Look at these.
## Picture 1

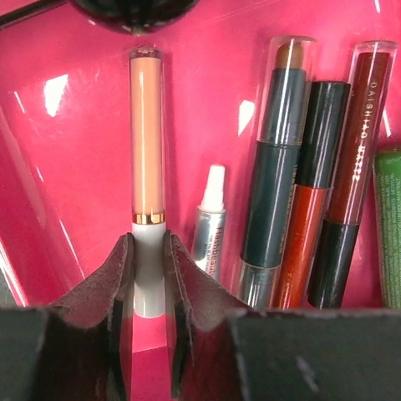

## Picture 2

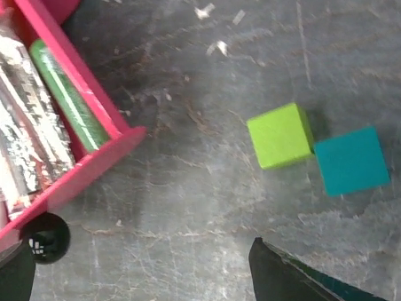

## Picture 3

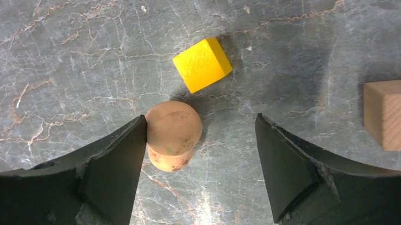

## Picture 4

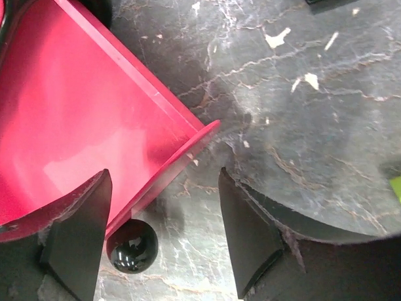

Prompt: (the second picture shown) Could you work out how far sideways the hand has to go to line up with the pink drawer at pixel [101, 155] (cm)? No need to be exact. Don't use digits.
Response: left two centimetres

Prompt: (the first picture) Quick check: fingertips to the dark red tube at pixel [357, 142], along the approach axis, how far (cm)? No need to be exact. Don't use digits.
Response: two centimetres

